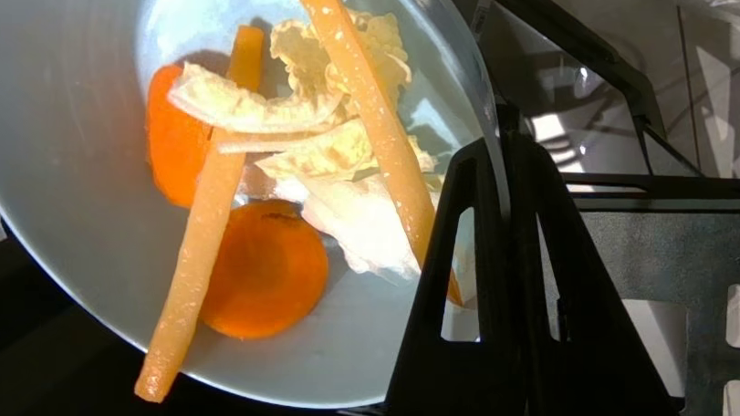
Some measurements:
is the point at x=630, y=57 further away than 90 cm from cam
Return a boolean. False
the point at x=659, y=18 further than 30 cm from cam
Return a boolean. True
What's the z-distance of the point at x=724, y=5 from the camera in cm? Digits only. 61.9
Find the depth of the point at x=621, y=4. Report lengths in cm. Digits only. 66.9
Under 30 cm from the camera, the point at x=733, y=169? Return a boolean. False
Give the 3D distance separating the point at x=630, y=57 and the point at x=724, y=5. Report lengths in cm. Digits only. 12.1
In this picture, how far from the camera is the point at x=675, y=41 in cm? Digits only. 66.1
